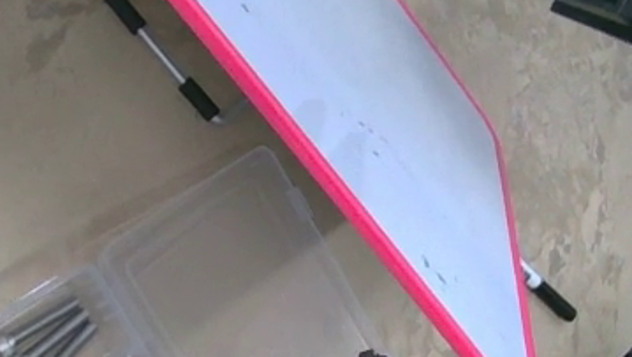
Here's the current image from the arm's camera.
[request] Can you tell if the surface at 548,39 is more than 900 mm away from the camera?
[reply] No
[request] How far is the surface at 180,29 from me, looking through this camera? In mm, please. Leave out the unit.
[reply] 444
[request] Which of the surface at 543,257 and the surface at 150,150 is the camera farther from?
[reply] surface at 543,257
[request] 330 mm: is the surface at 231,118 farther than that from the camera?
[reply] Yes
[request] How far from the camera would you say the surface at 94,303 is? In mm, please. Leave out the unit.
[reply] 376
